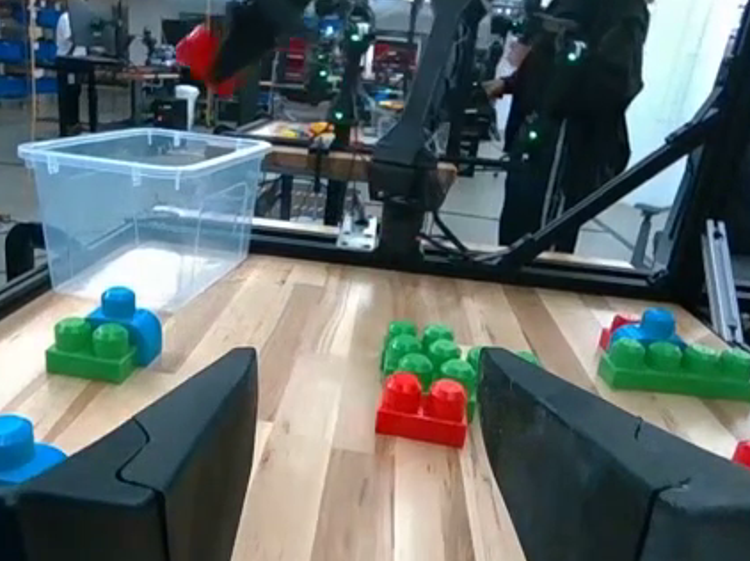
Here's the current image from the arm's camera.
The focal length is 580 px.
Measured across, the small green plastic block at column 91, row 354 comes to 3.8 centimetres.
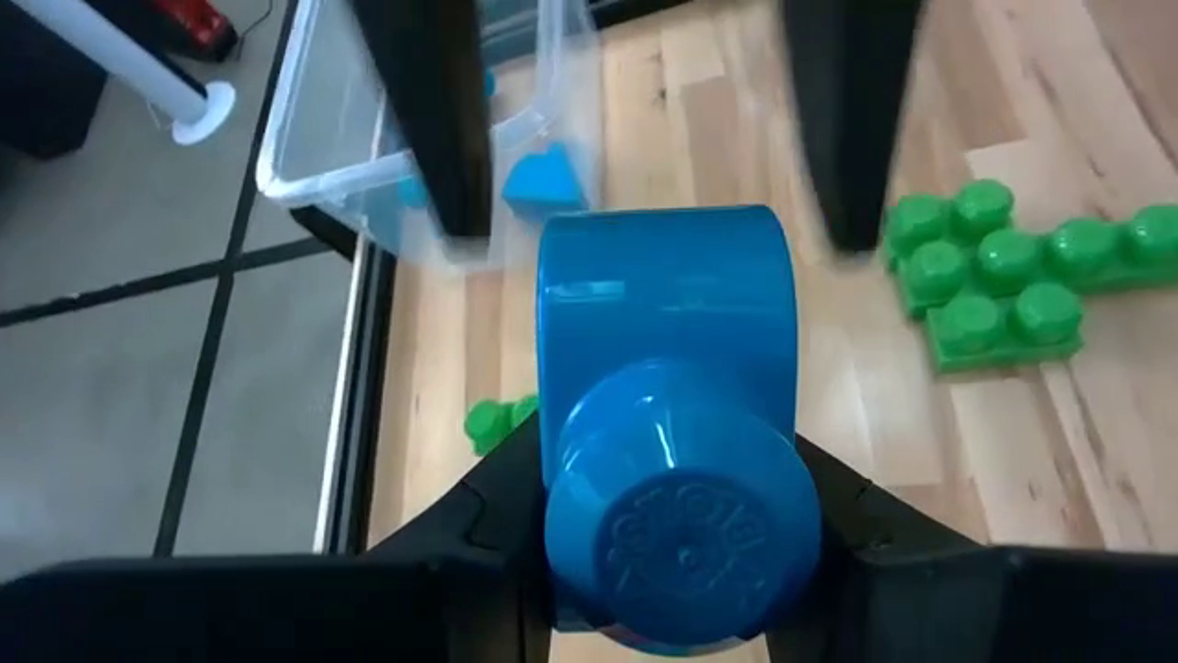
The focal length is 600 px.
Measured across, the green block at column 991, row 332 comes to 3.3 centimetres.
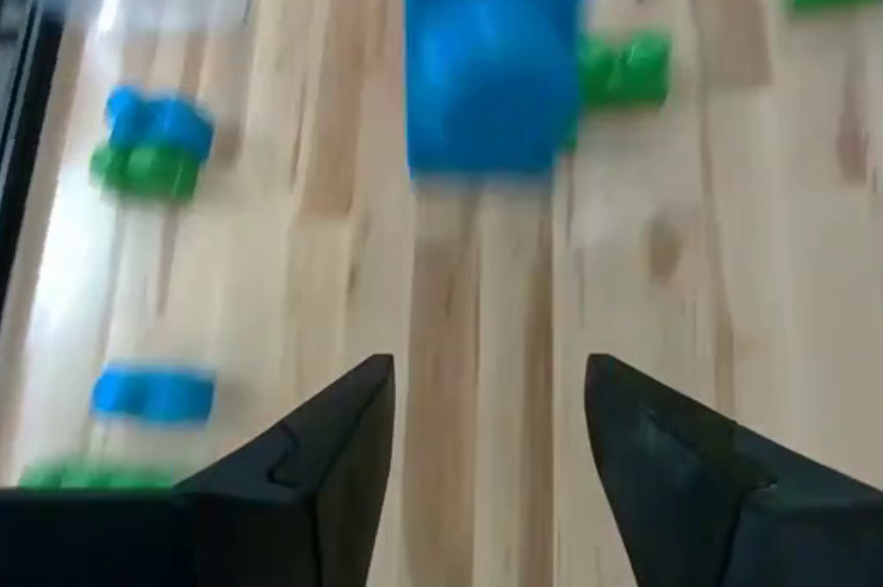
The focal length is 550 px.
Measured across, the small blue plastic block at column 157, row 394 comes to 3.3 centimetres.
